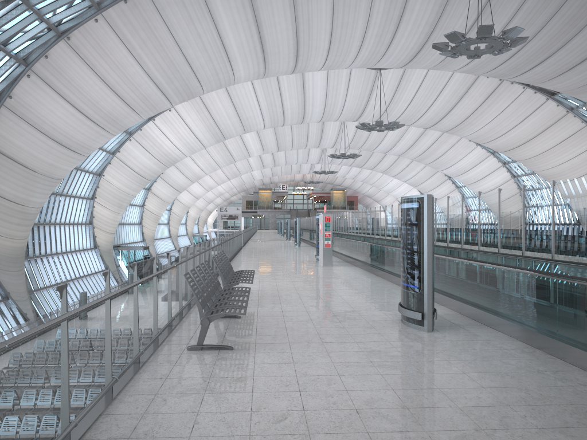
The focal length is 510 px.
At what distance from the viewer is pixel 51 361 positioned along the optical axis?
3297mm

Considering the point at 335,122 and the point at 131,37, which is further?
the point at 335,122

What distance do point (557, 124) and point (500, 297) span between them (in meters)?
44.4

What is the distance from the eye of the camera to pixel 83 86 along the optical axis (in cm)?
2618

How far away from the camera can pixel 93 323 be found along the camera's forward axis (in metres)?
4.12

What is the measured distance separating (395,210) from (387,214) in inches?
48.0

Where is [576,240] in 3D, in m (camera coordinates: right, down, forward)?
(4.40, 0.32, 7.90)

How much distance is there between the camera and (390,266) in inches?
525

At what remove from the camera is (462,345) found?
20.2ft

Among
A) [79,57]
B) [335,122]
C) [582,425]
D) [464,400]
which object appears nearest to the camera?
[582,425]

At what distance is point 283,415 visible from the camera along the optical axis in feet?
12.9

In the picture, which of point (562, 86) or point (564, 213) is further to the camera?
point (562, 86)

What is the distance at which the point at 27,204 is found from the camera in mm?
29388

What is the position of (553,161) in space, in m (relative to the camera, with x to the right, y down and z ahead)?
(25.08, -5.67, 49.04)

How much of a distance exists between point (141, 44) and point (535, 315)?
24.1 meters

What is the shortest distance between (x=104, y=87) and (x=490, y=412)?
26926mm

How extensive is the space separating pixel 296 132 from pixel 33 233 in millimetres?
35687

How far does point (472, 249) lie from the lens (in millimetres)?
11212

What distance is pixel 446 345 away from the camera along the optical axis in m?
6.19

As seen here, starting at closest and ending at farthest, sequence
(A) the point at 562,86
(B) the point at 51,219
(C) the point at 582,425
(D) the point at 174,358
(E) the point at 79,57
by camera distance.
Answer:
(C) the point at 582,425 → (D) the point at 174,358 → (E) the point at 79,57 → (A) the point at 562,86 → (B) the point at 51,219

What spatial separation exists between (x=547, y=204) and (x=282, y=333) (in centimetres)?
518

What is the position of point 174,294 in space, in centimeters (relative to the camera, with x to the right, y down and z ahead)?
(-184, 116, 788)

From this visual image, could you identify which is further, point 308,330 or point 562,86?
point 562,86
